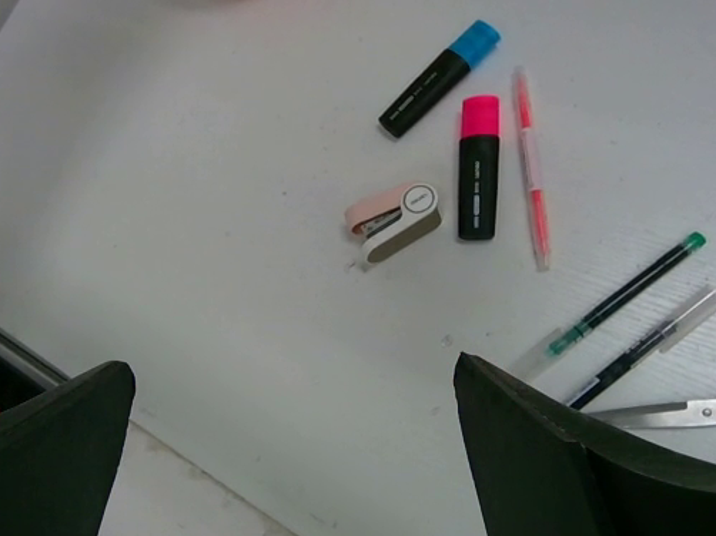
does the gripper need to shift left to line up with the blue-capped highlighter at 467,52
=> nope
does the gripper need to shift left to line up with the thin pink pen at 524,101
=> nope
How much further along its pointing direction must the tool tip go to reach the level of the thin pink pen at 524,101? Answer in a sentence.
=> Only counting the approach direction, the thin pink pen at 524,101 is forward of the fingertip plane by 11.1 in.
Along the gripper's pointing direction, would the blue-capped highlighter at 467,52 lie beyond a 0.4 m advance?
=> nope
